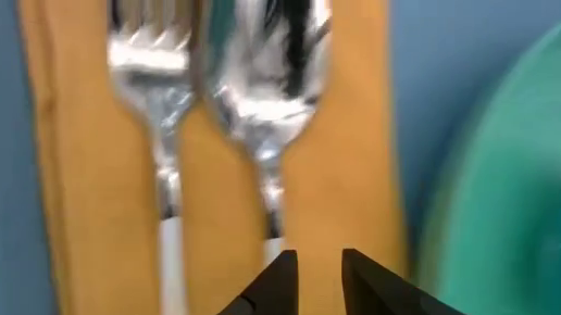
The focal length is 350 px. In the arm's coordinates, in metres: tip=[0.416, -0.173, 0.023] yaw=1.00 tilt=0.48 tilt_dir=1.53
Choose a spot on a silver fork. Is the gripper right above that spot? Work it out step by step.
Silver fork: pixel (156, 88)
Where the gripper would land: (291, 247)
Error right in the image ≈ -0.043 m
Error up in the image ≈ 0.052 m
Image right, in the arm's axes = (cos(yaw), sin(yaw)) = (cos(1.00), sin(1.00)) = (0.540, 0.841)
Image up, in the arm's axes = (-sin(yaw), cos(yaw)) = (-0.841, 0.540)
Move = error right * image right + error up * image up = -0.043 * (0.540, 0.841) + 0.052 * (-0.841, 0.540) = (-0.067, -0.008) m
Target = tip + move = (0.416, -0.173) + (-0.067, -0.008) = (0.349, -0.181) m
Distance to move = sqrt((-0.067)^2 + (-0.008)^2) = 0.067 m
Lined up (within 0.02 m)? 0.067 >= 0.02, so no
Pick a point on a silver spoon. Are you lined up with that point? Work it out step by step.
Silver spoon: pixel (266, 75)
Where the gripper would land: (291, 247)
Error right in the image ≈ -0.010 m
Error up in the image ≈ 0.058 m
Image right, in the arm's axes = (cos(yaw), sin(yaw)) = (cos(1.00), sin(1.00)) = (0.540, 0.841)
Image up, in the arm's axes = (-sin(yaw), cos(yaw)) = (-0.841, 0.540)
Move = error right * image right + error up * image up = -0.010 * (0.540, 0.841) + 0.058 * (-0.841, 0.540) = (-0.054, 0.023) m
Target = tip + move = (0.416, -0.173) + (-0.054, 0.023) = (0.362, -0.150) m
Distance to move = sqrt((-0.054)^2 + 0.023^2) = 0.059 m
Lined up (within 0.02 m)? 0.059 >= 0.02, so no
